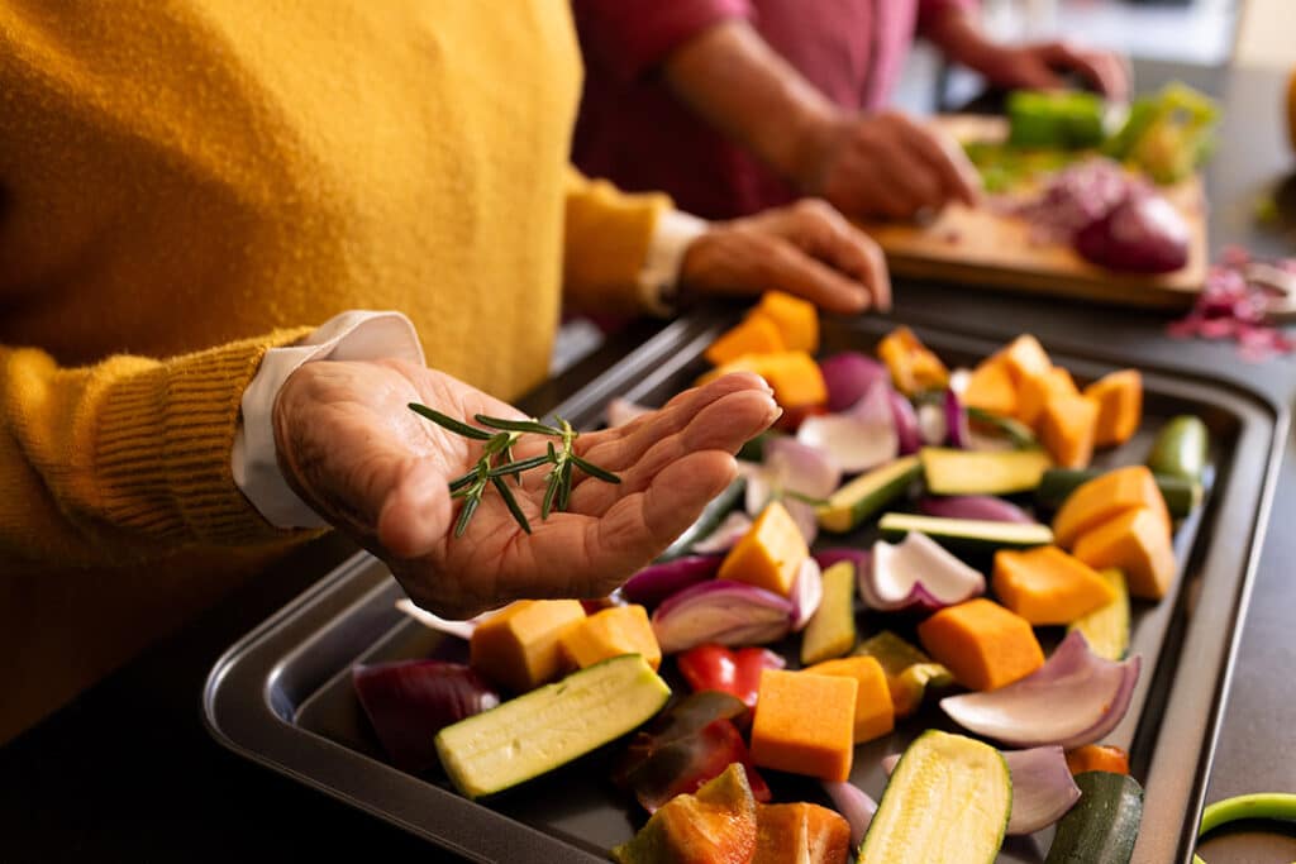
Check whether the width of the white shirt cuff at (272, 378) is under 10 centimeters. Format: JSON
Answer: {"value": true}
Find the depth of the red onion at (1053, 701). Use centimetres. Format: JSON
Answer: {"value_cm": 62.2}
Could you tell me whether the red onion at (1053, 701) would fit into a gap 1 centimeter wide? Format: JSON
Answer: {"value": false}
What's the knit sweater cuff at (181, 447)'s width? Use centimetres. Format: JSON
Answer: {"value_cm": 7.3}
